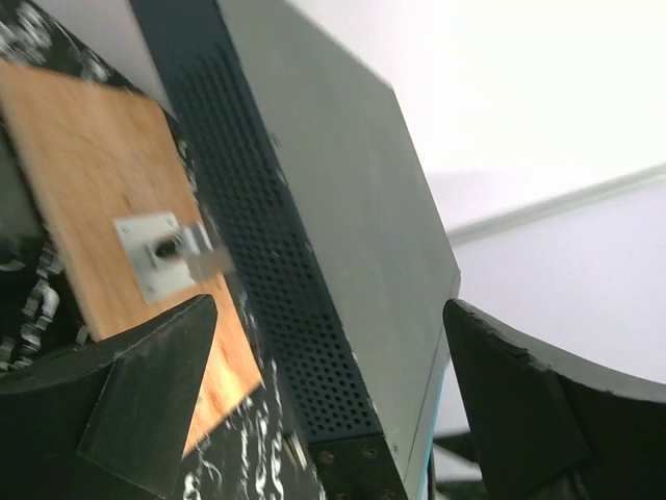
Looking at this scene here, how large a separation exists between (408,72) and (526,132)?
0.307m

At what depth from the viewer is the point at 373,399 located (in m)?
0.188

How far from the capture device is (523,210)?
1.025 metres

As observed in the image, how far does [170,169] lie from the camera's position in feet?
1.869

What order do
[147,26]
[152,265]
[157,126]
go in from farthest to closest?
[157,126], [152,265], [147,26]

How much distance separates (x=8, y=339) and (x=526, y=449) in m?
0.400

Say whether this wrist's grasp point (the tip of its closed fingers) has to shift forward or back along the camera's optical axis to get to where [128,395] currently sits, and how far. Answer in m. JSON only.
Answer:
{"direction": "back", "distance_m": 0.063}

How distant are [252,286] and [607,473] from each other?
156 millimetres

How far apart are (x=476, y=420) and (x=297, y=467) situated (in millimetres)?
609

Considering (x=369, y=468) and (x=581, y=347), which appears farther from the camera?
(x=581, y=347)

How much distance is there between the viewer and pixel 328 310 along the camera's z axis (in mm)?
184

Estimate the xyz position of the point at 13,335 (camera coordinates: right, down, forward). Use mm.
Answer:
(-272, 69, 339)

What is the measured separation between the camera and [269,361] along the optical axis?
26.11 inches

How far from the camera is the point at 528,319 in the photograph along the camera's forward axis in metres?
0.966

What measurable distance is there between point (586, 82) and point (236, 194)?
729mm

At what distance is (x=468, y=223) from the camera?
3.506 feet

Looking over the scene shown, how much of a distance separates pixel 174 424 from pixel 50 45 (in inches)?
20.97

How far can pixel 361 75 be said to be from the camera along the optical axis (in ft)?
1.298

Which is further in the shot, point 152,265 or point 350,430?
point 152,265

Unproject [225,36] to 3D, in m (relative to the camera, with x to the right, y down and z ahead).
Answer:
(-0.047, -0.093, 0.172)

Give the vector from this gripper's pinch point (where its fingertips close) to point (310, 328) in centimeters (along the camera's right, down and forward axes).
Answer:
(-0.9, 1.5, 3.9)

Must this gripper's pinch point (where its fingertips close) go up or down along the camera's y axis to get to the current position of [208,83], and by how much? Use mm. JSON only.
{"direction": "up", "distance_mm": 95}

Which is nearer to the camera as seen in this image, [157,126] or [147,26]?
[147,26]

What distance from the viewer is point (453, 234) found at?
108.6cm

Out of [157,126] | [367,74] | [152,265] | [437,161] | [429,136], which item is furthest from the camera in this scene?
[437,161]

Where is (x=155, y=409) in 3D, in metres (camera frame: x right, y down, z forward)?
(-0.044, 0.039, 0.100)

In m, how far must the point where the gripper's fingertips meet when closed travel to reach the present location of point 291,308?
0.046
